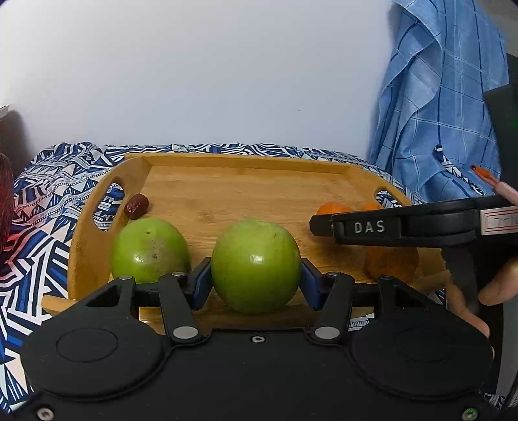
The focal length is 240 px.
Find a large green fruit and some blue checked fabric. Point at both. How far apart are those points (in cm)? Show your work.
Large green fruit: at (256, 259), depth ≈ 11.6 cm
Blue checked fabric: at (437, 113), depth ≈ 48.5 cm
Gap across the image ≈ 55.5 cm
Depth gap = 48.5 - 11.6 = 36.9 cm
Total distance = √(gap across the image² + depth gap²) = √(55.5² + 36.9²) = 66.6 cm
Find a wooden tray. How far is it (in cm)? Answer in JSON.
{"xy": [246, 194], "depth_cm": 28.6}
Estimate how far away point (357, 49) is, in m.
0.466
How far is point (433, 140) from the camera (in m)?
0.499
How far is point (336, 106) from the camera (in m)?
0.546
